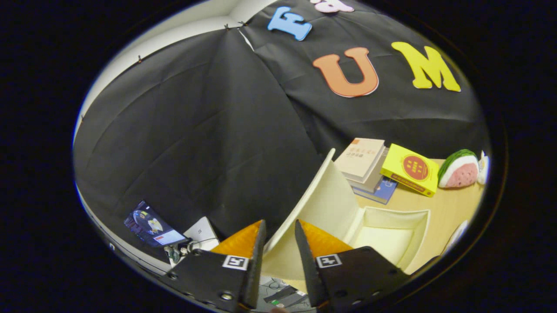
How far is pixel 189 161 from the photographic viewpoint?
648mm

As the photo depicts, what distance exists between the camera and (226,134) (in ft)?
2.343

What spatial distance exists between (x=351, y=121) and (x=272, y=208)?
2.703ft

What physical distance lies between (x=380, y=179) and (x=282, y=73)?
0.889 m

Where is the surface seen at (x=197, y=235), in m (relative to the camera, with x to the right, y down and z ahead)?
(-0.609, 0.627, 0.707)

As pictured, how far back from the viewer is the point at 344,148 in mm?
869

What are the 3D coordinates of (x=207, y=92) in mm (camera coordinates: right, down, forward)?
(-409, -418, 600)

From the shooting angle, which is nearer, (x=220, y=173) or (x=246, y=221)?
(x=220, y=173)

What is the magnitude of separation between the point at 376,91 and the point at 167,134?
1110 millimetres

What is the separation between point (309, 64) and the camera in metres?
0.611

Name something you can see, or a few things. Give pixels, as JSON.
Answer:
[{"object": "storage box", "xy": [391, 234]}]

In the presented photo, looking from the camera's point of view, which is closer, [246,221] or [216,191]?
[216,191]

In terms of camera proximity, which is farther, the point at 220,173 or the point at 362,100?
the point at 220,173

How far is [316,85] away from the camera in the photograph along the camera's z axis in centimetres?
69.5

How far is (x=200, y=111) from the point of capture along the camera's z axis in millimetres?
610

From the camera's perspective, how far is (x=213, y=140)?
2.256 ft

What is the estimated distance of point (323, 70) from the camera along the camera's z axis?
1.945ft

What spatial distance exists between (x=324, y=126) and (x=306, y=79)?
371 millimetres
